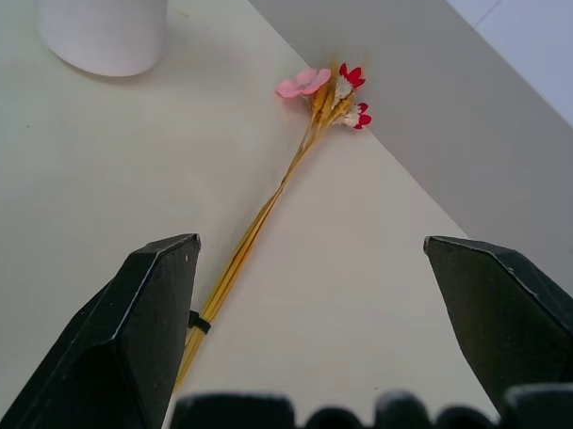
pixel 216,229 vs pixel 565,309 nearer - pixel 565,309
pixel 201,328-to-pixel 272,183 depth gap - 0.075 meters
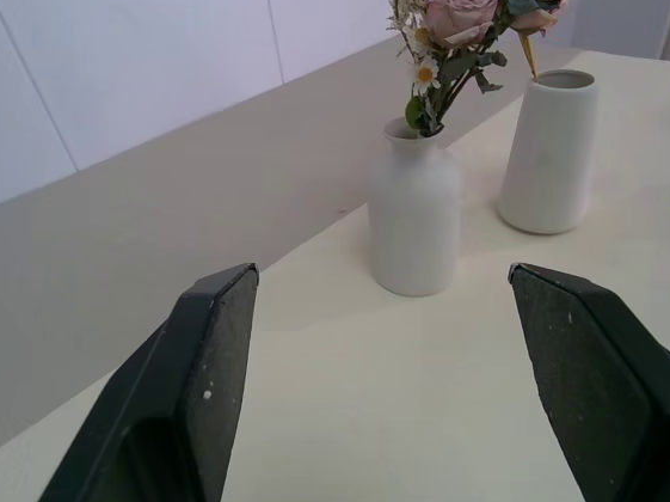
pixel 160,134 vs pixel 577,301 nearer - pixel 577,301
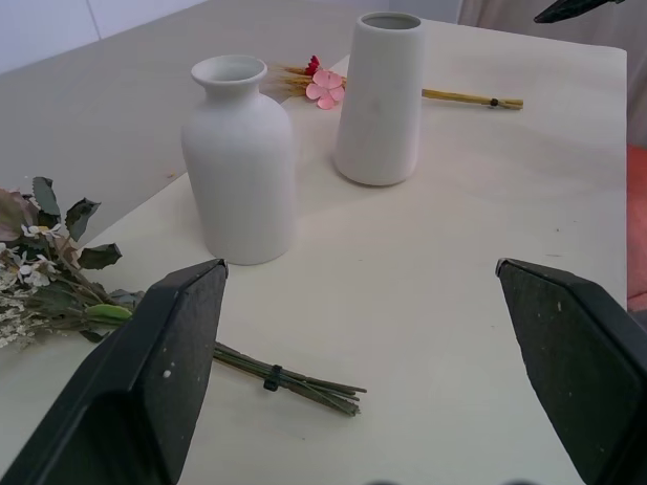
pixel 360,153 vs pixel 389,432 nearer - pixel 389,432
